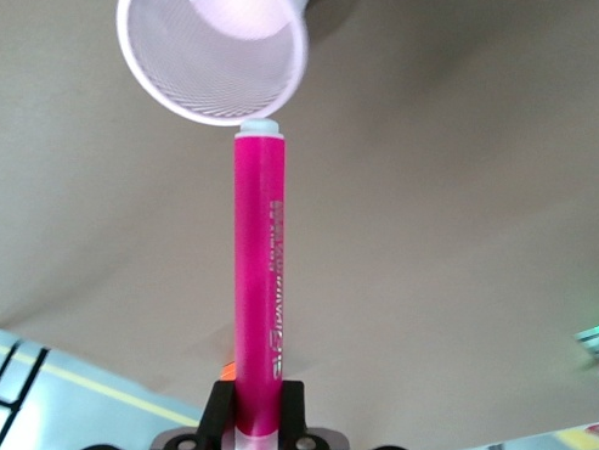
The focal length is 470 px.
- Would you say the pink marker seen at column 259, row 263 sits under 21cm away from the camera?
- Yes.
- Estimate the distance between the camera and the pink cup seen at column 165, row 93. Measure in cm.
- 24.1cm.
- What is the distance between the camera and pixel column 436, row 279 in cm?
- 49.1cm.
